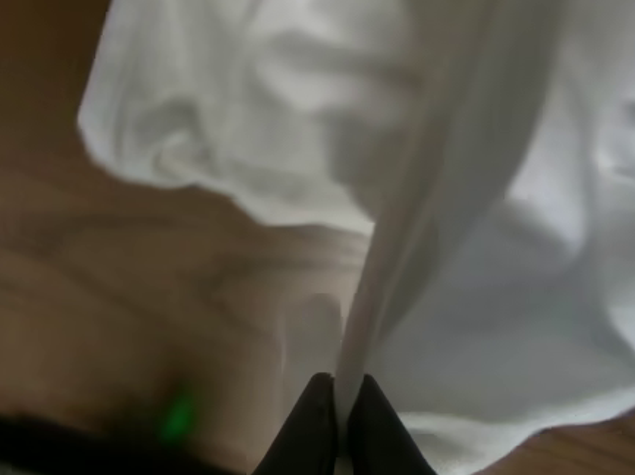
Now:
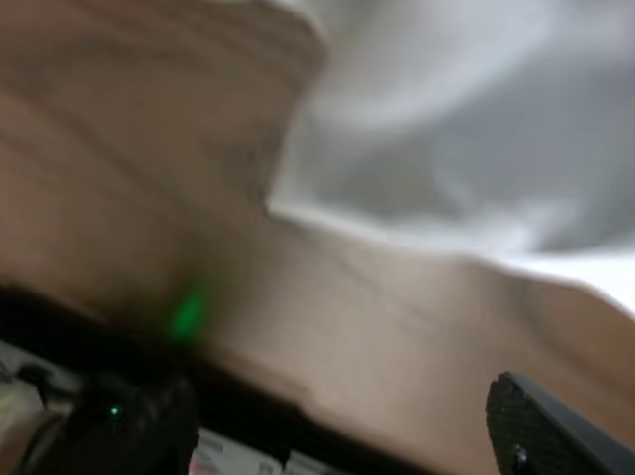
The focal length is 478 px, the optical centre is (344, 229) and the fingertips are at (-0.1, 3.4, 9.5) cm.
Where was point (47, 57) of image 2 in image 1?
[62, 229]
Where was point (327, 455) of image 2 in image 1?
out of view
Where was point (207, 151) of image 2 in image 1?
[183, 281]
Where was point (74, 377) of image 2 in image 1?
out of view
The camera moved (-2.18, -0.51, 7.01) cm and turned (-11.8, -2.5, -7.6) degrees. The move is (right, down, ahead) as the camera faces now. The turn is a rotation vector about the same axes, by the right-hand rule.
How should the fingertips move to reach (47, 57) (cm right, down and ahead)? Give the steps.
In image 1: (62, 229)
Lens distortion: small
Without the rotation = (62, 229) rotated by (11.8, 2.5, 7.6) degrees = (91, 94)
Parallax in x = 91 - 47 = 44 px
Pixels from centre = 91 - 344 = -253 px
Depth = (focal length * move right - pixels from centre * move ahead) / parallax = (478 * (-2.18) - (-253) * 7.01) / 44 = (-1042.04 - (-1773.53)) / 44 = 731.49 / 44 = 16.6 cm
Right of the camera: about -10.5 cm
Down from the camera: about -6.0 cm
Offset = (right, down, depth) - fingertips = (-10.5, -6.0, 16.6) - (-0.1, 3.4, 9.5) = (-10.4, -9.4, 7.1) cm
Would the fingertips close on that exact spot? no
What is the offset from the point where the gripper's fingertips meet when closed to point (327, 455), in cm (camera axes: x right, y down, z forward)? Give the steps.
In image 1: out of view, so can't triangulate
Estimated depth: about 27.8 cm
Right of the camera = (x - centre x) * depth / focal length = (327 - 344) * 27.8 / 478 = -1.0 cm
Down from the camera = (y - centre y) * depth / focal length = (455 - 229) * 27.8 / 478 = 13.1 cm
Offset = (right, down, depth) - fingertips = (-1.0, 13.1, 27.8) - (-0.1, 3.4, 9.5) = (-0.9, 9.7, 18.3) cm
Would the fingertips close on that exact spot? no
